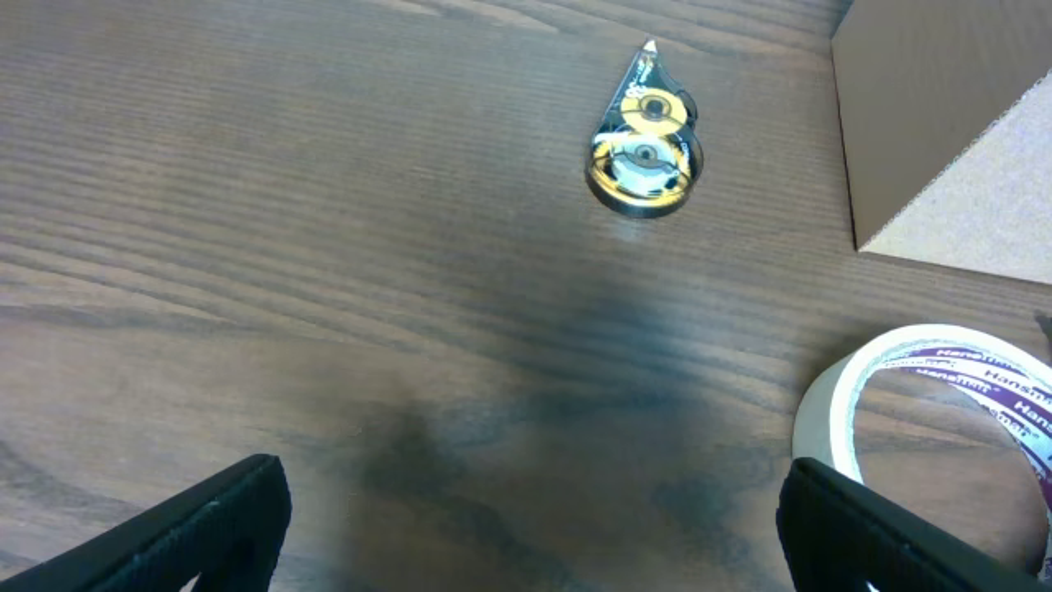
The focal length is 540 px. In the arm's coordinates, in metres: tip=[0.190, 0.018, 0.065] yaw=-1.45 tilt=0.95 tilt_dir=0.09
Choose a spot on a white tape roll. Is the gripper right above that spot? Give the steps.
White tape roll: pixel (955, 354)
Spot straight below the gripper: (515, 525)
Offset right in the image ≈ 0.144 m
Offset up in the image ≈ 0.051 m
Image right, in the arm's axes = (cos(yaw), sin(yaw)) = (cos(-1.45), sin(-1.45)) = (0.121, -0.993)
Image up, in the arm's axes = (-sin(yaw), cos(yaw)) = (0.993, 0.121)
Move = offset right * image right + offset up * image up = 0.144 * (0.121, -0.993) + 0.051 * (0.993, 0.121) = (0.068, -0.137) m
New position = tip + move = (0.190, 0.018) + (0.068, -0.137) = (0.258, -0.119) m
Length of the move = sqrt(0.068^2 + (-0.137)^2) = 0.153 m
Lined up (within 0.02 m)? 0.153 >= 0.02, so no
